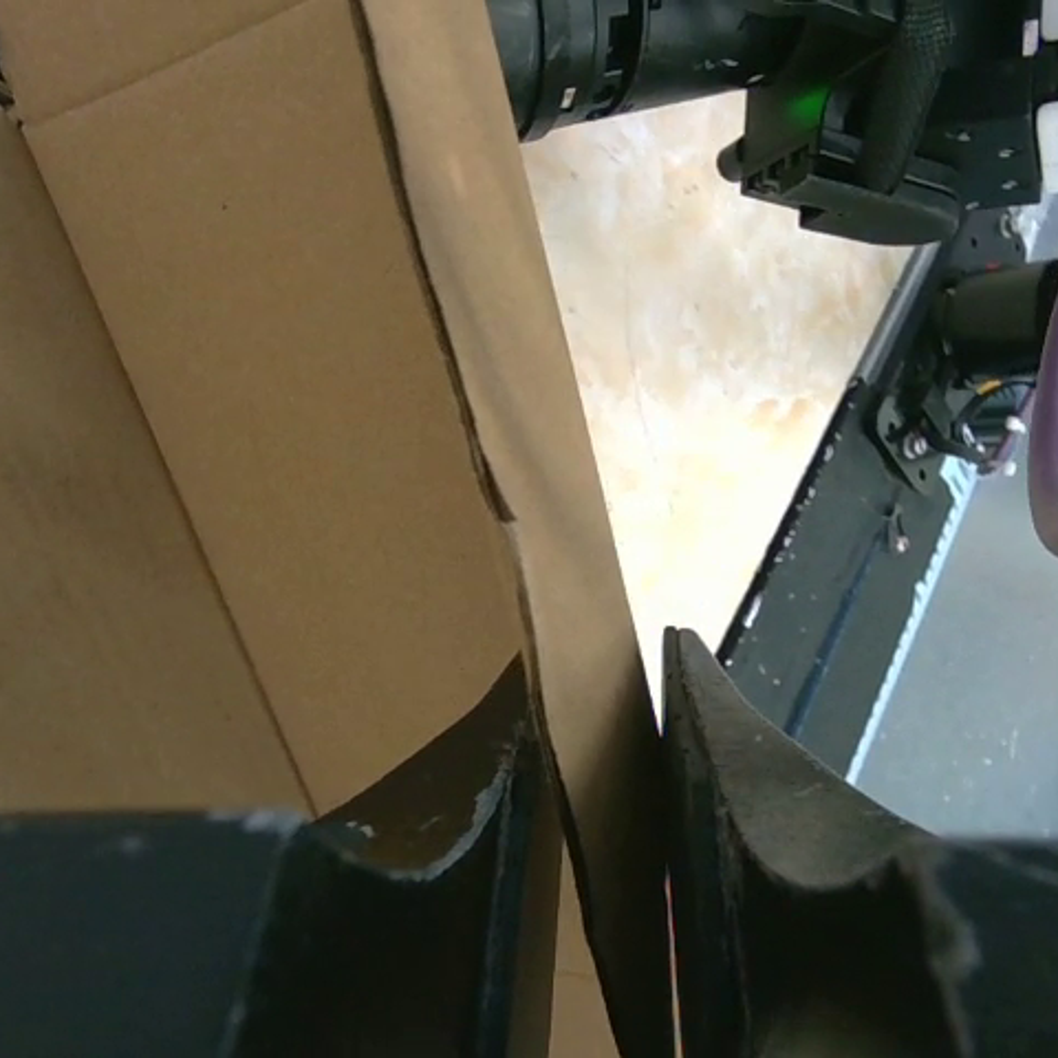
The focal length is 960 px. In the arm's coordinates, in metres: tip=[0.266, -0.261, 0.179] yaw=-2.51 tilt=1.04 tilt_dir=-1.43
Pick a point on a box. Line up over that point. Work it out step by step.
Box: at (120, 307)
Spot straight below the gripper: (249, 591)
Gap right in the picture ≈ -0.057 m
Gap up in the picture ≈ 0.057 m
Picture right, in the arm's axes = (cos(yaw), sin(yaw)) = (cos(-2.51), sin(-2.51)) = (-0.807, -0.590)
Picture up, in the arm's axes = (-sin(yaw), cos(yaw)) = (0.590, -0.807)
Move = gap right × picture right + gap up × picture up = -0.057 × (-0.807, -0.590) + 0.057 × (0.590, -0.807) = (0.080, -0.012) m
Target = tip + move = (0.266, -0.261) + (0.080, -0.012) = (0.346, -0.273) m
Distance to move = √(0.080² + (-0.012)²) = 0.081 m
Lined up before the move (within 0.02 m)? 0.081 ≥ 0.02, so no
